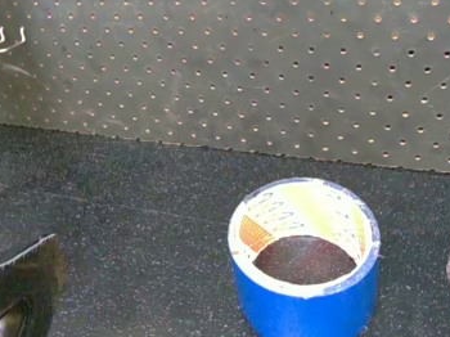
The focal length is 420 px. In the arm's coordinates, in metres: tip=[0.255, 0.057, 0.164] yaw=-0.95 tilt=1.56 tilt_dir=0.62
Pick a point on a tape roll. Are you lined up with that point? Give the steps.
Tape roll: pixel (304, 252)
Spot straight below the gripper: below the image
Error right in the image ≈ 0.019 m
Error up in the image ≈ 0.139 m
Image right, in the arm's axes = (cos(yaw), sin(yaw)) = (cos(-0.95), sin(-0.95)) = (0.582, -0.813)
Image up, in the arm's axes = (-sin(yaw), cos(yaw)) = (0.813, 0.582)
Move = error right × image right + error up × image up = 0.019 × (0.582, -0.813) + 0.139 × (0.813, 0.582) = (0.124, 0.065) m
Target = tip + move = (0.255, 0.057) + (0.124, 0.065) = (0.379, 0.122) m
Length of the move = √(0.124² + 0.065²) = 0.140 m
Lined up (within 0.02 m)? 0.140 ≥ 0.02, so no
